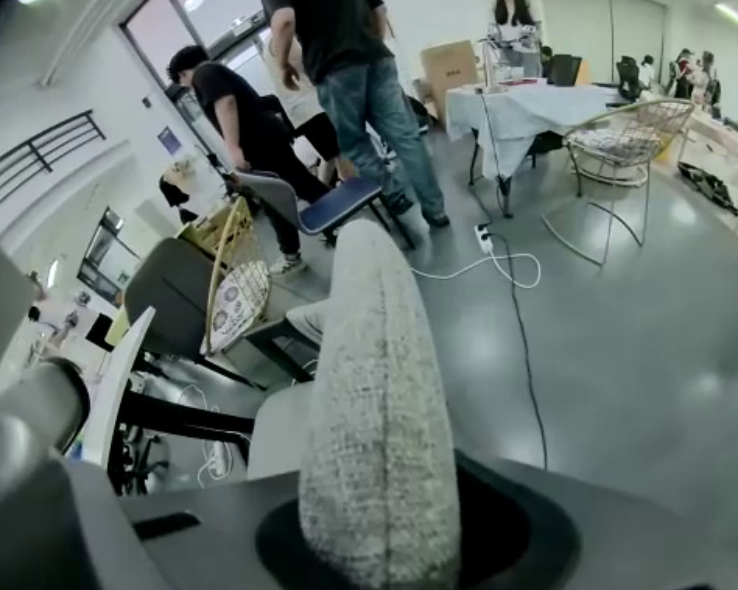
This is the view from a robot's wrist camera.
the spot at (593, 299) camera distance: 0.690 m
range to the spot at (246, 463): 0.927 m
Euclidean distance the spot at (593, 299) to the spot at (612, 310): 0.090 m
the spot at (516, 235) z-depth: 1.075 m
